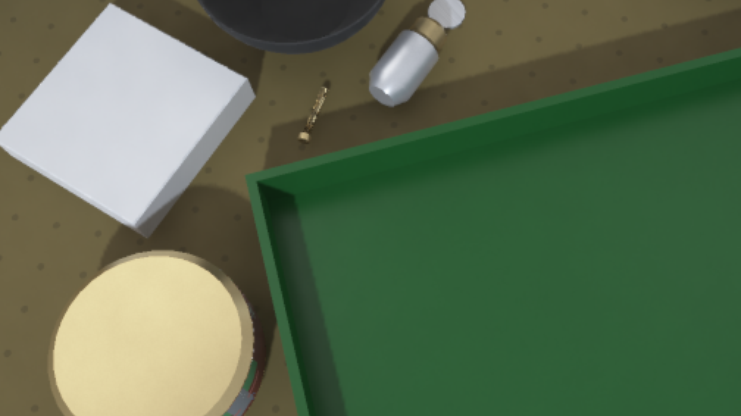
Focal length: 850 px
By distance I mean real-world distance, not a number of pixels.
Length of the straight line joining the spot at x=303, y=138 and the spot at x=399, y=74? approx. 2.2 inches
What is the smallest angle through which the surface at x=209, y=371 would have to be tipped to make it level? approx. 0°
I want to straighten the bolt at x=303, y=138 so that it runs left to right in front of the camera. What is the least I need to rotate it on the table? approx. 71°
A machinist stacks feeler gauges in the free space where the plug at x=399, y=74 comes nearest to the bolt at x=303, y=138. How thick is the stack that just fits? approx. 0.9 inches
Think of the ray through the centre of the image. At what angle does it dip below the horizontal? approx. 68°
